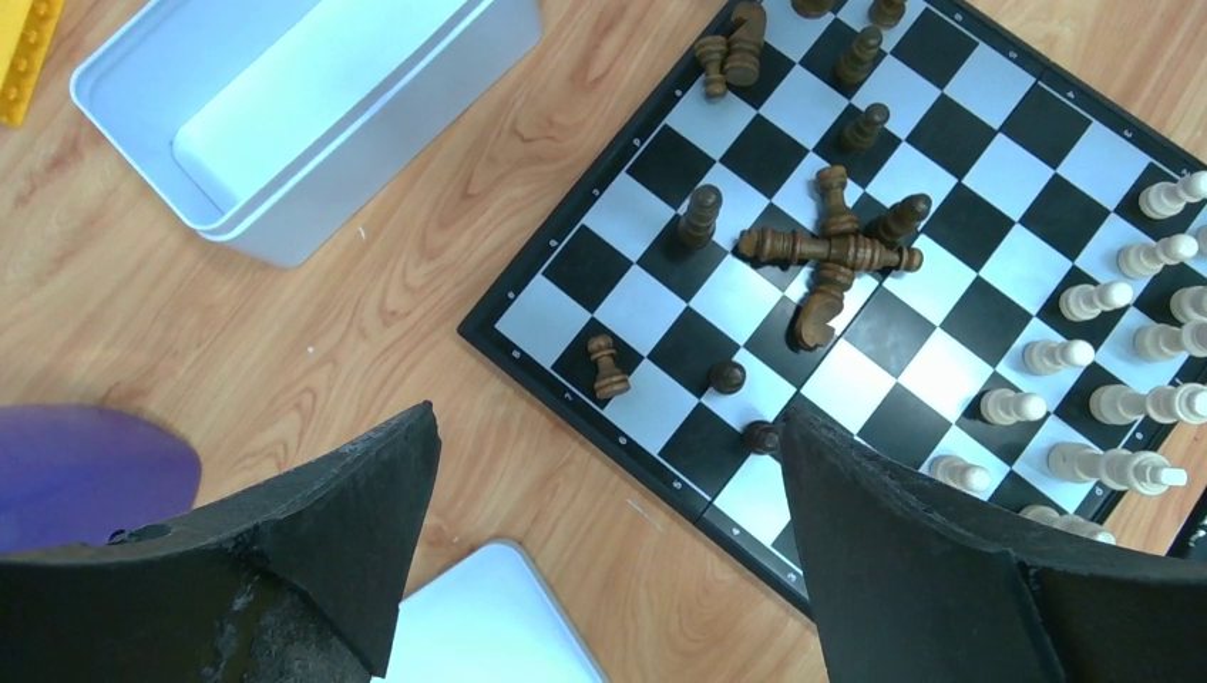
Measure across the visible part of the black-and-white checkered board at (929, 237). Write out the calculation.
Real size ≈ 27.6 cm
Endpoints: (699, 525), (1060, 73)
Size in the image = sqrt((1060 - 699)^2 + (525 - 73)^2) = 578 px
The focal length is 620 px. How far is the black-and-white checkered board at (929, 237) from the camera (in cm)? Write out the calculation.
Distance from the camera = focal length * real size / size in the image = 620 * 27.6 / 578 = 29.6 cm
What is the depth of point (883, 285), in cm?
28.4
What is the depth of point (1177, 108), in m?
0.305
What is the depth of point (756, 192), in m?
0.291
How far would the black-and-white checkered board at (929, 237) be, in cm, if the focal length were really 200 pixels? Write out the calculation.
Distance from the camera = focal length * real size / size in the image = 200 * 27.6 / 578 = 9.6 cm
